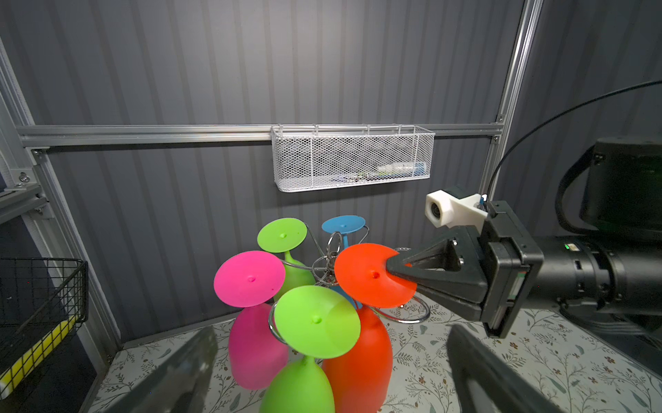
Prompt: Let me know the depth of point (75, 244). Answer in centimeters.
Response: The camera is 47.8cm from point (75, 244).

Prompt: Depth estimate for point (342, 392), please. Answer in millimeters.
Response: 250mm.

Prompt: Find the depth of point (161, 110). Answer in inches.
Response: About 18.4in from the camera.

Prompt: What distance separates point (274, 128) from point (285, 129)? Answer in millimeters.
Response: Roughly 27mm.

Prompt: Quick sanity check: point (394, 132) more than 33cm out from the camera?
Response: Yes.

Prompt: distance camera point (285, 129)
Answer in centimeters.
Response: It's about 53.8cm away.

